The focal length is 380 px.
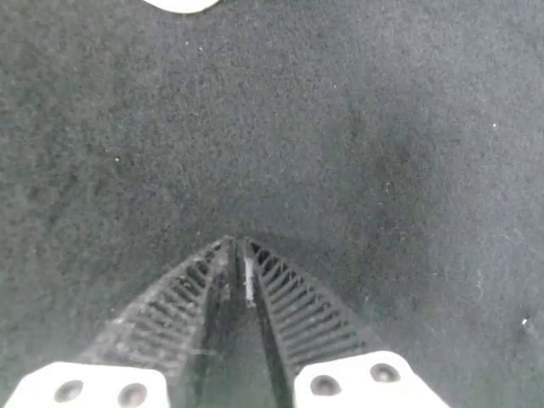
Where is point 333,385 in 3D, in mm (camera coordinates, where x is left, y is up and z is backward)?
(-9, -35, -75)

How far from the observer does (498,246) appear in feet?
0.521

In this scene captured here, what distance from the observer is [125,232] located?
12.0 centimetres

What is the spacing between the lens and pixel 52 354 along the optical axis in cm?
11.3

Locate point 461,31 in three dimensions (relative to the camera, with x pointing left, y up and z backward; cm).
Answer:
(-7.2, 7.1, -15.8)

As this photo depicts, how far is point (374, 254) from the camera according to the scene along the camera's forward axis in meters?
0.143

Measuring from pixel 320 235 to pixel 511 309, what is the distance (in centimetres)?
8.9

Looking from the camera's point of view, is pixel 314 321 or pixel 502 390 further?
pixel 502 390

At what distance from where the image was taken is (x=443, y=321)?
150mm

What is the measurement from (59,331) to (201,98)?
0.084 metres

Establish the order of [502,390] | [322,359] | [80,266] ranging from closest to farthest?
[322,359] < [80,266] < [502,390]

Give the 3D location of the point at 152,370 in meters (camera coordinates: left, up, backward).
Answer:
(0.026, -0.032, -0.074)

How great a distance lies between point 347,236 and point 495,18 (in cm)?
11.5

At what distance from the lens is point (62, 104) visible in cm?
11.7

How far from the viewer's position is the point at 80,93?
0.118 meters

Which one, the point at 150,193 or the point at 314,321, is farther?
the point at 150,193

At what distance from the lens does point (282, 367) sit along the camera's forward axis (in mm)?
81

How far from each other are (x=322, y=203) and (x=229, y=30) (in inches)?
2.68

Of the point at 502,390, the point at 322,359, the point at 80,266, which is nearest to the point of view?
the point at 322,359

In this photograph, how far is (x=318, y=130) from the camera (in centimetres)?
13.9

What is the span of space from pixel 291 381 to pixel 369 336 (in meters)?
0.021

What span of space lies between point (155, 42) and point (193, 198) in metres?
0.052

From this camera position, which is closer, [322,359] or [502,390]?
[322,359]
